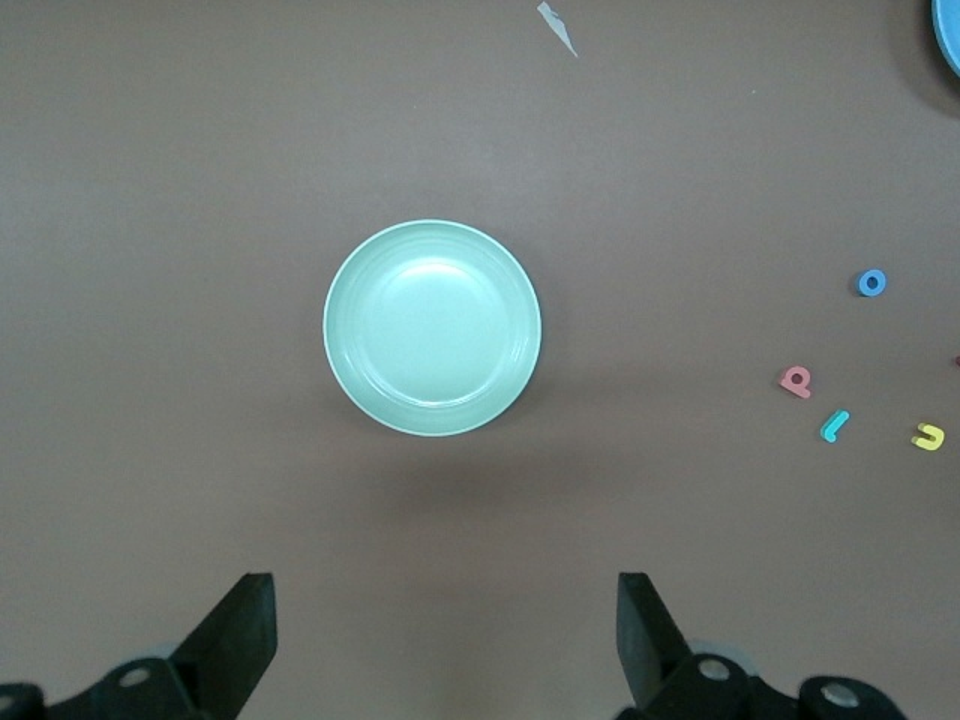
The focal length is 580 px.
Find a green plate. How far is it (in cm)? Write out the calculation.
Pixel: (431, 314)
Opposite edges: (324, 328), (540, 328)
Size in pixels = 540 − 324 = 216 px
True size ≈ 19.6 cm
Distance from the camera = focal length × true size ÷ size in pixels = 580 × 19.6 ÷ 216 = 52.6 cm
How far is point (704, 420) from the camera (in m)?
0.566
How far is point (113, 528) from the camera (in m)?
0.584
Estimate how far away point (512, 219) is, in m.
0.534
